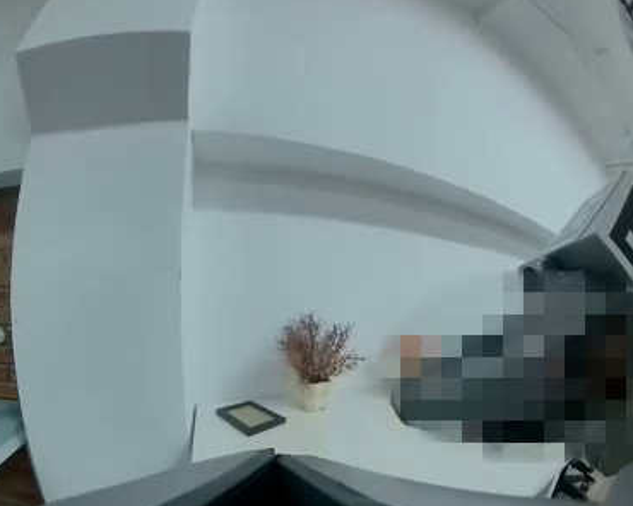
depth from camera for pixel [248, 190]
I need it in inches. 29.1 in
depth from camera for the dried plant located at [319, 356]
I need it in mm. 616 mm
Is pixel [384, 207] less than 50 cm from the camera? no
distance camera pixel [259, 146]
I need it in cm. 66.1 cm
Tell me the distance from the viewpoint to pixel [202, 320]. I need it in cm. 61.8 cm
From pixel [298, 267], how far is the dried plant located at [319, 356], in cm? 26.5 cm
